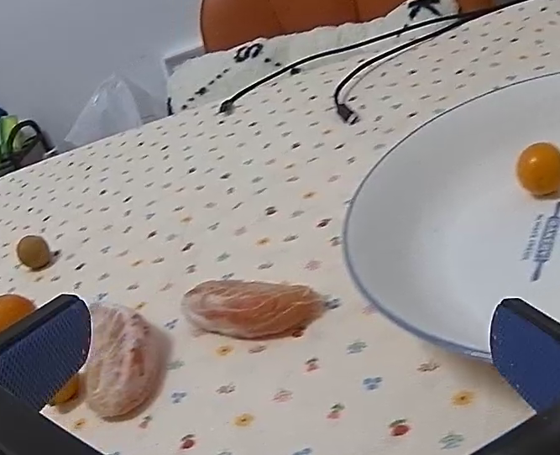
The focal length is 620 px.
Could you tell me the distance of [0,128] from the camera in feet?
6.164

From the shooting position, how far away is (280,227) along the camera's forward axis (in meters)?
0.372

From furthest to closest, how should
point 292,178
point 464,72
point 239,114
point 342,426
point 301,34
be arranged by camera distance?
point 301,34, point 239,114, point 464,72, point 292,178, point 342,426

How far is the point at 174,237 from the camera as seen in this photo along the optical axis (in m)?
0.408

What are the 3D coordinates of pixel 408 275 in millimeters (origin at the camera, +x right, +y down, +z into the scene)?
(55, 21, 266)

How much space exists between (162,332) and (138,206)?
16.8 cm

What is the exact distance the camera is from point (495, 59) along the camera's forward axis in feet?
1.484

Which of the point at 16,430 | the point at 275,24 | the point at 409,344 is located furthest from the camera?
the point at 275,24

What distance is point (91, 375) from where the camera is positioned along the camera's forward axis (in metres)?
0.296

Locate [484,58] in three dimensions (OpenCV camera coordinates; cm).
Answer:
(16.5, -13.3, 47.1)

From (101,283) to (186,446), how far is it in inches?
6.71

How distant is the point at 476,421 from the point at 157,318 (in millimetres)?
187

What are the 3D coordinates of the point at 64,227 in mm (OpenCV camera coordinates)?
(-175, 3, 490)

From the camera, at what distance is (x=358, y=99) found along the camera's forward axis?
1.613 ft

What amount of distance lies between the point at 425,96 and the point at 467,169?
148mm

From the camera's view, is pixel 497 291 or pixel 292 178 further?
pixel 292 178

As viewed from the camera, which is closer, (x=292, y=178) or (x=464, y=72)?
(x=292, y=178)

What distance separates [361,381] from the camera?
0.250 metres

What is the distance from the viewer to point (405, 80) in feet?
1.601

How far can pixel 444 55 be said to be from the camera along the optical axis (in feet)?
1.650

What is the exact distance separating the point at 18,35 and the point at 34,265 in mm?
1682

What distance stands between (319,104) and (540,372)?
1.402ft

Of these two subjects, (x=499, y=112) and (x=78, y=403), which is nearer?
(x=78, y=403)
